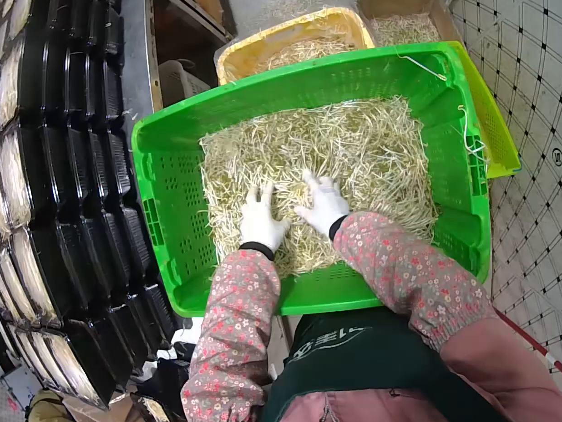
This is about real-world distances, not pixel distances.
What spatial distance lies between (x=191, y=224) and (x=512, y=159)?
104.0cm

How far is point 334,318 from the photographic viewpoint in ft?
1.579

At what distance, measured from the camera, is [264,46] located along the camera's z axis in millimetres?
733

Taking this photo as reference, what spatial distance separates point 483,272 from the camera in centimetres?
35.3

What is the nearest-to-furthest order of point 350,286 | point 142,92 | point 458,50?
point 350,286
point 142,92
point 458,50

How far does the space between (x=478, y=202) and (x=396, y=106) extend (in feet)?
1.094

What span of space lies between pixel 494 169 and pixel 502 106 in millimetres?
291

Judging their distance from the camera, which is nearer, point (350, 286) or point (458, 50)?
point (350, 286)

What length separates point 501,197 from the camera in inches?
39.57

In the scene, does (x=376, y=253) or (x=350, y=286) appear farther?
(x=350, y=286)

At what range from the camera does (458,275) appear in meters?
0.269

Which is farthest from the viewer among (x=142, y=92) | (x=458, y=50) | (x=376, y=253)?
(x=458, y=50)

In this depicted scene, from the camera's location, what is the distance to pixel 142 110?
22.00 inches

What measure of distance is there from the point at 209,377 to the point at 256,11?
158.7 cm

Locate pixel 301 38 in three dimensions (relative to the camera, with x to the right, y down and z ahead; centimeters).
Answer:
(6.1, -51.6, 72.2)

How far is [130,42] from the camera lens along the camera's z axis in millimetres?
543

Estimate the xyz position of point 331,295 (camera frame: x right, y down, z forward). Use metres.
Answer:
(0.091, 0.151, 0.485)

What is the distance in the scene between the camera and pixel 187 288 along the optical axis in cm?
54.2

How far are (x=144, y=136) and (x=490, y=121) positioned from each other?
3.837ft

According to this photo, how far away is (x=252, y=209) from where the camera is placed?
21.37 inches

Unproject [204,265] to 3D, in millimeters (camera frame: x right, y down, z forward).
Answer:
(-171, 120, 603)

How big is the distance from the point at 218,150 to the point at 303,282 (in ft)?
1.180
